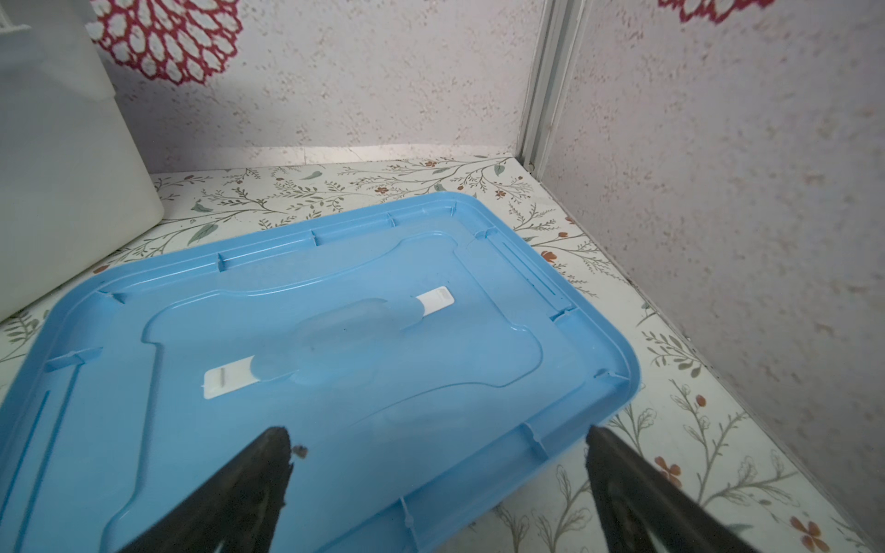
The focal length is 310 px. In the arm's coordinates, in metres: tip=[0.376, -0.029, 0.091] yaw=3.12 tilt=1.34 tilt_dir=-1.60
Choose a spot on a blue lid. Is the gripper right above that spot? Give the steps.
Blue lid: at (385, 329)
Going straight down, the gripper lands at: (432, 520)
Error right in the image: about -0.033 m
Error up in the image: about 0.102 m
Image right, in the arm's axes = (cos(yaw), sin(yaw)) = (cos(3.12), sin(3.12)) = (-1.000, 0.022)
Image up, in the arm's axes = (-sin(yaw), cos(yaw)) = (-0.022, -1.000)
Move = error right * image right + error up * image up = -0.033 * (-1.000, 0.022) + 0.102 * (-0.022, -1.000) = (0.031, -0.103) m
Goal = tip + move = (0.376, -0.029) + (0.031, -0.103) = (0.407, -0.132) m
Distance to move = sqrt(0.031^2 + (-0.103)^2) = 0.108 m
Lined up (within 0.02 m)? 0.108 >= 0.02, so no
